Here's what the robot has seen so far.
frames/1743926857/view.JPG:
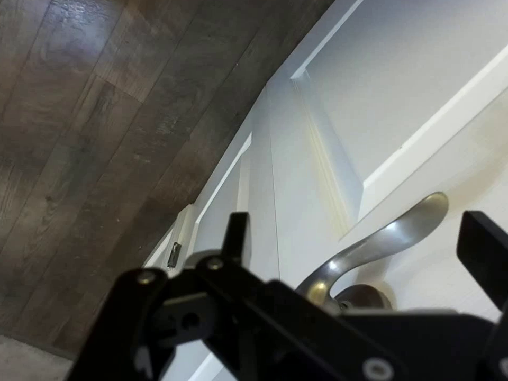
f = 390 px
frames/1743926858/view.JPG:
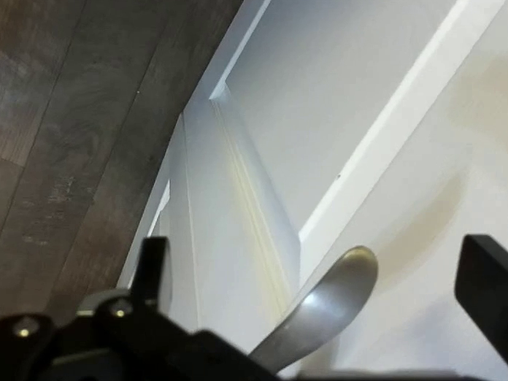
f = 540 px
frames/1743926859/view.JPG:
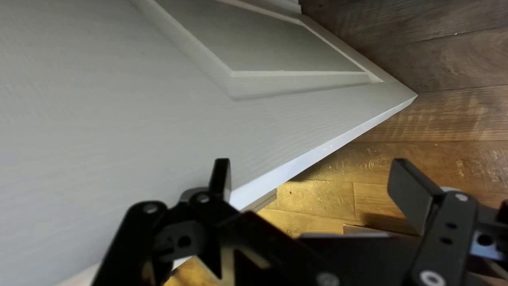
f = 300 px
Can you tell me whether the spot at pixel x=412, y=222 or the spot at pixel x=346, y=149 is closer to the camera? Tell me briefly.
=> Pretty sure it's the spot at pixel x=412, y=222.
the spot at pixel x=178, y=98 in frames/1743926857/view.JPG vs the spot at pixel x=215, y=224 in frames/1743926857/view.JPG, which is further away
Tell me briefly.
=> the spot at pixel x=178, y=98 in frames/1743926857/view.JPG
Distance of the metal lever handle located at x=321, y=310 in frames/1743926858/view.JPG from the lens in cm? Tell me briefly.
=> Looks like 20.1 centimeters.
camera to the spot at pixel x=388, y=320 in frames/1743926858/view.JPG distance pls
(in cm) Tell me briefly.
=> It's about 22.9 centimeters away.
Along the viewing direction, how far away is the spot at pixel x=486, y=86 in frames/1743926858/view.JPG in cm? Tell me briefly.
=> Somewhere near 24.9 centimeters.
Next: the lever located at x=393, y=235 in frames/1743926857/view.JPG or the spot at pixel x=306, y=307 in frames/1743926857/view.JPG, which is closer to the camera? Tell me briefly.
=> The nearer one is the spot at pixel x=306, y=307 in frames/1743926857/view.JPG.
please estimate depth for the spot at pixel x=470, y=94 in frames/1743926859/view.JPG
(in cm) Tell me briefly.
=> The depth is 85.0 centimeters.
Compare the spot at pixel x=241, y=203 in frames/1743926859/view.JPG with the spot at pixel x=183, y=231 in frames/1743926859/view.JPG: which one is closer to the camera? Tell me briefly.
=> The spot at pixel x=183, y=231 in frames/1743926859/view.JPG is the nearer one.
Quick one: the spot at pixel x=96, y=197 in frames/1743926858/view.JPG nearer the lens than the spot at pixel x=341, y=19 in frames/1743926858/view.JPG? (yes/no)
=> No.
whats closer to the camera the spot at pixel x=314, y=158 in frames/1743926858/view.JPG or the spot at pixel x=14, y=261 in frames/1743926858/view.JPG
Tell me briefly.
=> Looks like the spot at pixel x=314, y=158 in frames/1743926858/view.JPG.
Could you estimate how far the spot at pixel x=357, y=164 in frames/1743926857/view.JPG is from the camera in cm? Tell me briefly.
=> It's about 38.4 centimeters away.
